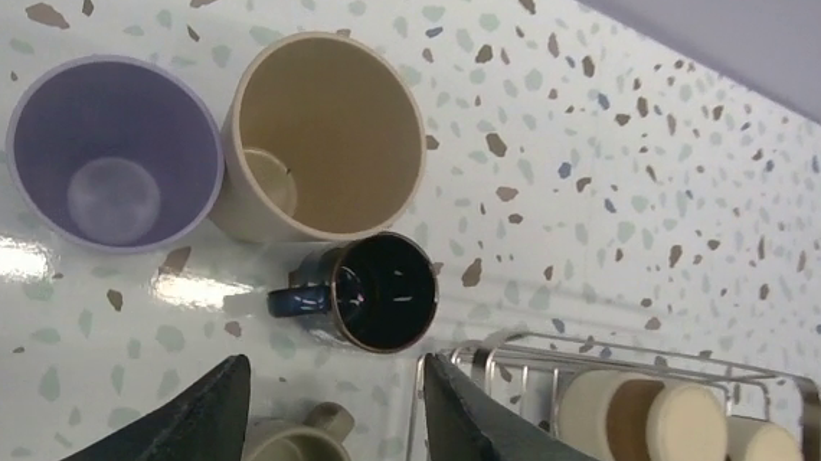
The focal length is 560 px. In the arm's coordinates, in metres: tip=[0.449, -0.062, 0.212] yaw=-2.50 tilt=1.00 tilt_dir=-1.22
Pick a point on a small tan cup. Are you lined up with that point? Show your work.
Small tan cup: at (323, 130)
Where the gripper would land if lowered vertically: (210, 342)
Offset right in the image ~ 0.042 m
Offset up in the image ~ 0.112 m
Image right, in the arm's axes = (cos(yaw), sin(yaw)) = (cos(-2.50), sin(-2.50)) = (-0.801, -0.598)
Image up, in the arm's axes = (-sin(yaw), cos(yaw)) = (0.598, -0.801)
Move = offset right * image right + offset up * image up = 0.042 * (-0.801, -0.598) + 0.112 * (0.598, -0.801) = (0.033, -0.115) m
Goal = tip + move = (0.449, -0.062) + (0.033, -0.115) = (0.482, -0.177) m
Length of the move = sqrt(0.033**2 + (-0.115)**2) = 0.120 m
Lined up (within 0.02 m)? 0.120 >= 0.02, so no
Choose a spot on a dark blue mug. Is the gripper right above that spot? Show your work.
Dark blue mug: at (365, 294)
Where the gripper would land if lowered vertically: (210, 342)
Offset right in the image ~ 0.079 m
Offset up in the image ~ 0.027 m
Image right, in the arm's axes = (cos(yaw), sin(yaw)) = (cos(-2.50), sin(-2.50)) = (-0.801, -0.598)
Image up, in the arm's axes = (-sin(yaw), cos(yaw)) = (0.598, -0.801)
Move = offset right * image right + offset up * image up = 0.079 * (-0.801, -0.598) + 0.027 * (0.598, -0.801) = (-0.047, -0.069) m
Goal = tip + move = (0.449, -0.062) + (-0.047, -0.069) = (0.402, -0.131) m
Length of the move = sqrt((-0.047)**2 + (-0.069)**2) = 0.083 m
Lined up (within 0.02 m)? 0.083 >= 0.02, so no
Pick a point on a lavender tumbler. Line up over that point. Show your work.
Lavender tumbler: at (115, 154)
Where the gripper would land if lowered vertically: (210, 342)
Offset right in the image ~ -0.056 m
Offset up in the image ~ 0.103 m
Image right, in the arm's axes = (cos(yaw), sin(yaw)) = (cos(-2.50), sin(-2.50)) = (-0.801, -0.598)
Image up, in the arm's axes = (-sin(yaw), cos(yaw)) = (0.598, -0.801)
Move = offset right * image right + offset up * image up = -0.056 * (-0.801, -0.598) + 0.103 * (0.598, -0.801) = (0.106, -0.049) m
Goal = tip + move = (0.449, -0.062) + (0.106, -0.049) = (0.555, -0.111) m
Length of the move = sqrt(0.106**2 + (-0.049)**2) = 0.117 m
Lined up before moving (within 0.02 m)? 0.117 >= 0.02, so no
